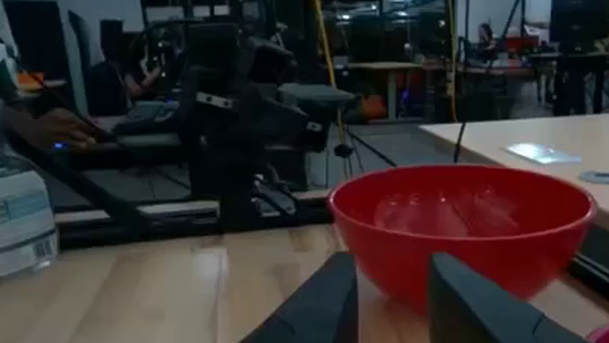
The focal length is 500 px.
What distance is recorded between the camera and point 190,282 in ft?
1.922

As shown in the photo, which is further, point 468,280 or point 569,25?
point 569,25

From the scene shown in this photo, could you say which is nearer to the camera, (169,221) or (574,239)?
(574,239)

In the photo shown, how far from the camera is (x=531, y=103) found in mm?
4699

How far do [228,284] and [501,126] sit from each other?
3.187 feet

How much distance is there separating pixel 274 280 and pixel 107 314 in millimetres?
178

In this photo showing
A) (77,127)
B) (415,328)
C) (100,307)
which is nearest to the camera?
(415,328)

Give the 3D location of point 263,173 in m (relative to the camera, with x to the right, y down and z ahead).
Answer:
(-0.058, 0.004, 0.751)

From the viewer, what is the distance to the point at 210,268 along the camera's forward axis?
2.023 feet

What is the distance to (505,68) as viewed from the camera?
4658 millimetres

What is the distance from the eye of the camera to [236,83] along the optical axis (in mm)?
576

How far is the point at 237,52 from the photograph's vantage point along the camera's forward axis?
630 millimetres

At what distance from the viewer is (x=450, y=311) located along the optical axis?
86 mm

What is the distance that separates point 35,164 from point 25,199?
0.074 m

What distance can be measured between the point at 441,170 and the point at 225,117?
25.8cm

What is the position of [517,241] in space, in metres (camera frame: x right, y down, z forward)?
(0.153, 0.050, 0.343)

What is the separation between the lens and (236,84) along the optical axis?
0.575 meters

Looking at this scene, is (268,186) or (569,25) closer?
(268,186)

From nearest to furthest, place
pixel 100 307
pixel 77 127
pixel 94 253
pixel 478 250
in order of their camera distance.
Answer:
pixel 478 250, pixel 100 307, pixel 94 253, pixel 77 127

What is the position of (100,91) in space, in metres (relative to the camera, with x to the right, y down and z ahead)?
(-1.886, -0.742, 4.792)

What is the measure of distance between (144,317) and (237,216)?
25.0 centimetres

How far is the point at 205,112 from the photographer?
56.5cm

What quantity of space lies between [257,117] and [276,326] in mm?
512
